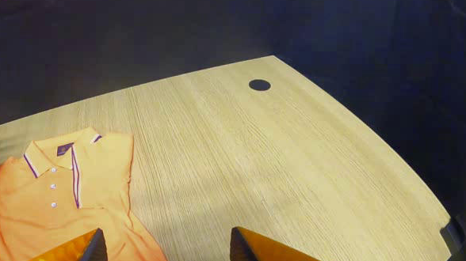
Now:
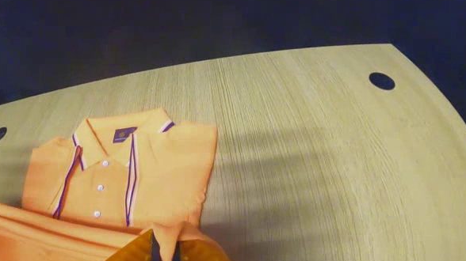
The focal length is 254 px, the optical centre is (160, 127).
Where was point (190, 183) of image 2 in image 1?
[119, 171]
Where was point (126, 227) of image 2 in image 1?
[77, 209]
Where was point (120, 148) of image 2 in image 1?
[63, 158]
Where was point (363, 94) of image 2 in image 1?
[243, 97]
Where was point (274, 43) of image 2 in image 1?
[173, 70]
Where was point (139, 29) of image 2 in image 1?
[68, 68]
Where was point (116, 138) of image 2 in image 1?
[59, 152]
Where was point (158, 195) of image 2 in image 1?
[97, 184]
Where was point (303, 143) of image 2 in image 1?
[197, 136]
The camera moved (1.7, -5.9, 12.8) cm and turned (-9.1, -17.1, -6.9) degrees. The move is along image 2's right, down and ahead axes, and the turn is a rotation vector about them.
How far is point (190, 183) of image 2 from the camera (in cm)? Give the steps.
In image 1: (119, 171)
Lens distortion: too large to triangulate
Depth by eye ≈ 28.8 cm
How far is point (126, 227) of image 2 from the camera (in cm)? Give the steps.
In image 1: (77, 209)
Lens distortion: too large to triangulate
Depth by eye ≈ 26.9 cm
